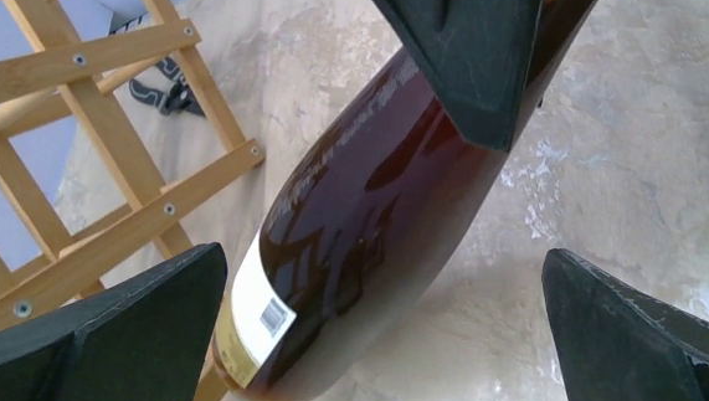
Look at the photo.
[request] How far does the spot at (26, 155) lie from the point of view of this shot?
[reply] ~64.7 centimeters
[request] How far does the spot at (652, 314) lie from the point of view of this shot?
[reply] ~9.3 centimeters
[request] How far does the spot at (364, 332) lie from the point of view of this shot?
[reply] ~23.2 centimeters
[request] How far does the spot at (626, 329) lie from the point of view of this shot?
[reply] ~9.1 centimeters
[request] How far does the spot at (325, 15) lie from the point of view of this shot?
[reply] ~46.7 centimeters
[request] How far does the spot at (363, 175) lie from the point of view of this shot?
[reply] ~18.6 centimeters
